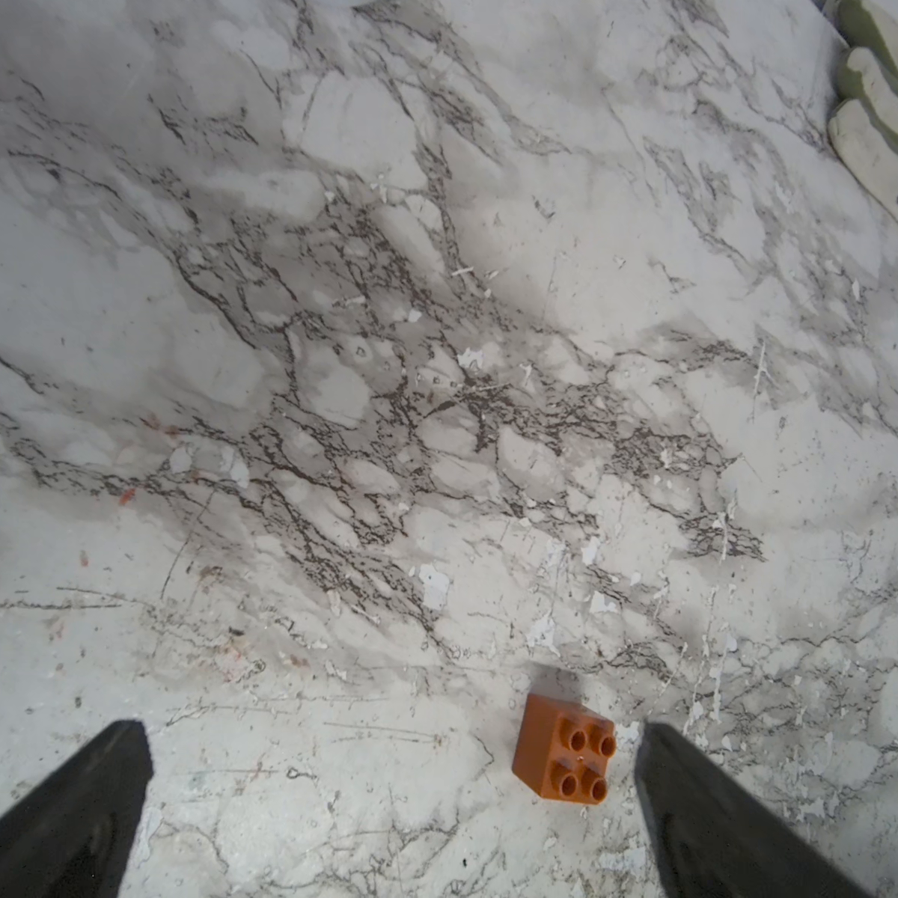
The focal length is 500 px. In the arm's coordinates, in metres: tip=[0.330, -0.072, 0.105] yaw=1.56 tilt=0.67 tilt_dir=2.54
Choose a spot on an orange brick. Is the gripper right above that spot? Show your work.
Orange brick: pixel (565, 737)
Going straight down, the gripper lands at: (280, 629)
Gap right in the image ≈ 0.106 m
Gap up in the image ≈ -0.045 m
Image right, in the arm's axes = (cos(yaw), sin(yaw)) = (cos(1.56), sin(1.56)) = (0.011, 1.000)
Image up, in the arm's axes = (-sin(yaw), cos(yaw)) = (-1.000, 0.011)
Move = gap right * image right + gap up * image up = 0.106 * (0.011, 1.000) + (-0.045) * (-1.000, 0.011) = (0.046, 0.106) m
Goal = tip + move = (0.330, -0.072) + (0.046, 0.106) = (0.376, 0.034) m
Length of the move = sqrt(0.046^2 + 0.106^2) = 0.116 m
Lined up (within 0.02 m)? 0.116 >= 0.02, so no
